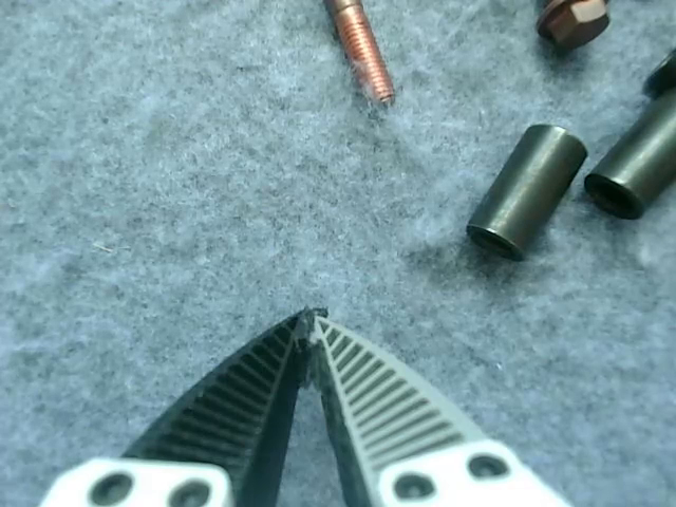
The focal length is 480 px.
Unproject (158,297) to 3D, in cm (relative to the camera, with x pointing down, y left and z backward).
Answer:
(1.3, 5.4, -14.3)

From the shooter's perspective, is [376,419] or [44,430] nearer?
[376,419]

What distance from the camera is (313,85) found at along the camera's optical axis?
14.6cm

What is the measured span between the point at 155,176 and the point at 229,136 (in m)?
0.026

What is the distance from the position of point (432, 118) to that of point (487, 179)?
0.080ft

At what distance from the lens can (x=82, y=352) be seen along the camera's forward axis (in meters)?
0.142

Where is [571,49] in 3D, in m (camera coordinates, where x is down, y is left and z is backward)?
(-0.060, -0.069, -0.141)

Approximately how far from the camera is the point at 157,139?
0.483ft

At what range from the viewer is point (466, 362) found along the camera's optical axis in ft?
0.446

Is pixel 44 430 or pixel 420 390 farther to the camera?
pixel 44 430

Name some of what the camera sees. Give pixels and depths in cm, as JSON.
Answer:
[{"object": "bench", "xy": [157, 189], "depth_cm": 14.6}]

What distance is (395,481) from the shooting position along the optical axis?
2.81 inches

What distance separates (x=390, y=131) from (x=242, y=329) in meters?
0.074

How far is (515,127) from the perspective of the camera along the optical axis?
0.464 ft

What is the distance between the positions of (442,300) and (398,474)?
0.236 feet

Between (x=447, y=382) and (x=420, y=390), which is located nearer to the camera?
(x=420, y=390)

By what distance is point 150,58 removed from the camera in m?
0.150

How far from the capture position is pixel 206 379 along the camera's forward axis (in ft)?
0.333
